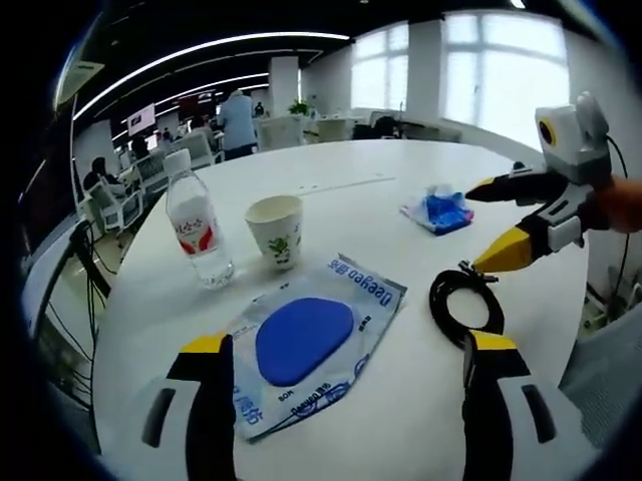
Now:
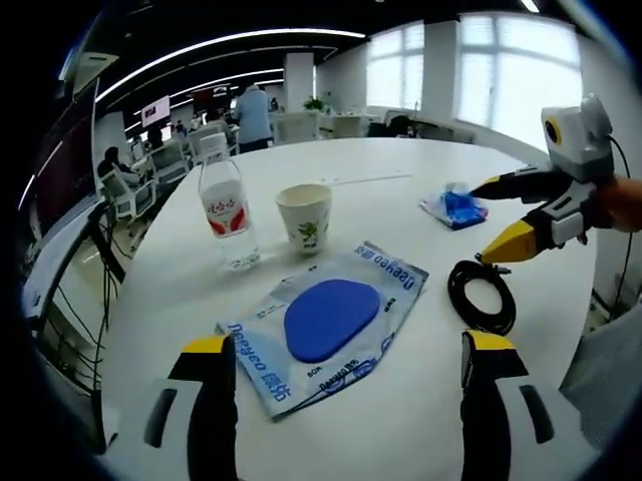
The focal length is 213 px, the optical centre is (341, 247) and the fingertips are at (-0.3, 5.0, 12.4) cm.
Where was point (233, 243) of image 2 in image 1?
[204, 261]
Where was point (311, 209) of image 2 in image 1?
[280, 224]
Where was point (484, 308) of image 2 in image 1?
[468, 321]
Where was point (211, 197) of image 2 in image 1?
[178, 217]
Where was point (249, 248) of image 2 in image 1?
[221, 265]
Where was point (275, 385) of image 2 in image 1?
[248, 408]
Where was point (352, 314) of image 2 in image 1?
[324, 334]
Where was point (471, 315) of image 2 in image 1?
[455, 330]
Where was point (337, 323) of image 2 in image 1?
[309, 344]
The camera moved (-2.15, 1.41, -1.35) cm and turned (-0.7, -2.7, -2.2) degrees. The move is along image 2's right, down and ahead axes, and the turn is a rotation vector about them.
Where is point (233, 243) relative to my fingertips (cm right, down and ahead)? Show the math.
Match in image 1: (204, 261)
Lens distortion: too large to triangulate
Depth by eye ≈ 23.7 cm
Right of the camera ≈ -13.4 cm
Down from the camera ≈ -0.5 cm
Offset = (right, down, depth) - fingertips = (-13.4, -0.5, 23.7) - (-0.3, 5.0, 12.4) = (-13.1, -5.5, 11.3) cm
Between the fingers? no
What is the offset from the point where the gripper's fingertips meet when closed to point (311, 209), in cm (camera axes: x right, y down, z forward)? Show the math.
Match in image 1: (280, 224)
Lens distortion: too large to triangulate
Depth by eye ≈ 24.8 cm
Right of the camera = (x - centre x) × depth / focal length = (311 - 341) × 24.8 / 213 = -3.5 cm
Down from the camera = (y - centre y) × depth / focal length = (209 - 247) × 24.8 / 213 = -4.4 cm
Offset = (right, down, depth) - fingertips = (-3.5, -4.4, 24.8) - (-0.3, 5.0, 12.4) = (-3.2, -9.4, 12.4) cm
Between the fingers? no
